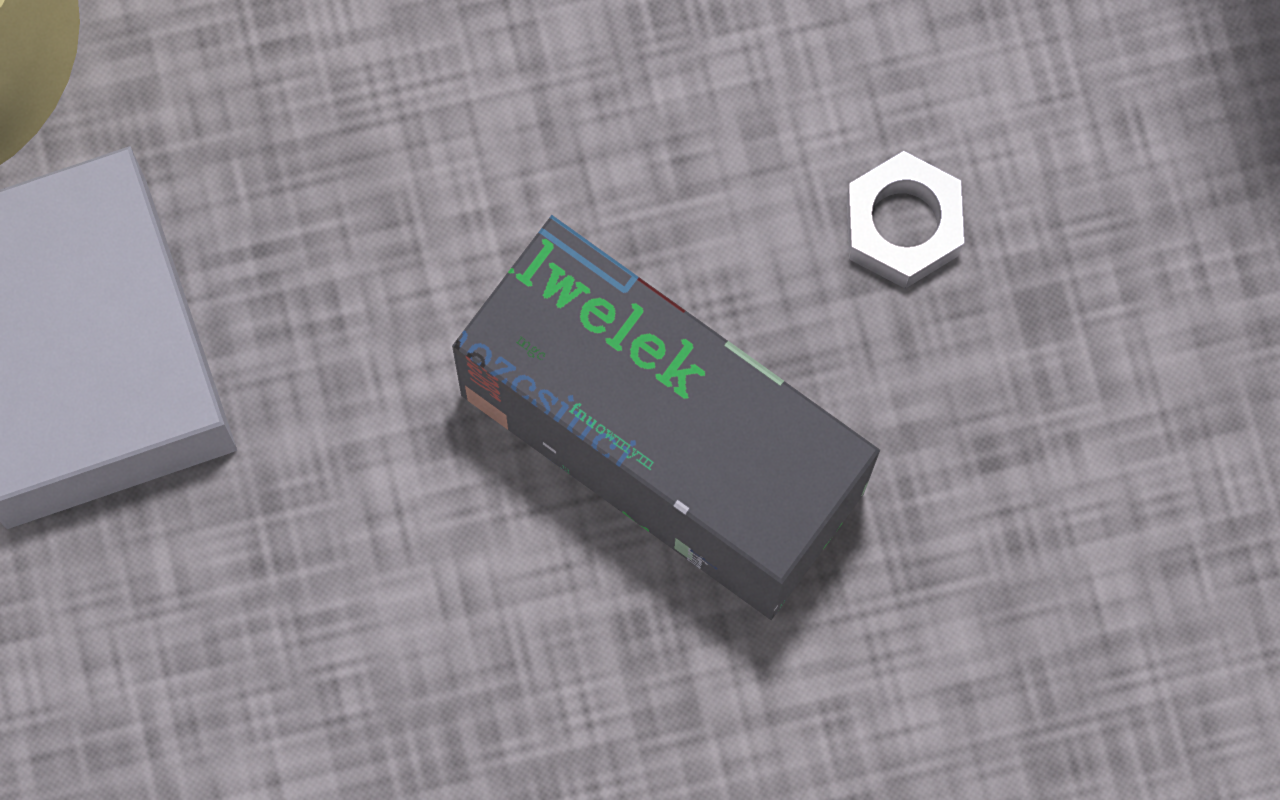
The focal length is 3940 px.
What's the actual width across the nut (cm)? No need to be exact. Format: JSON

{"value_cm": 3}

Give me a length estimate for the box near (662, 417). I need it in cm. No need to be exact. Format: JSON

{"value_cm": 9}

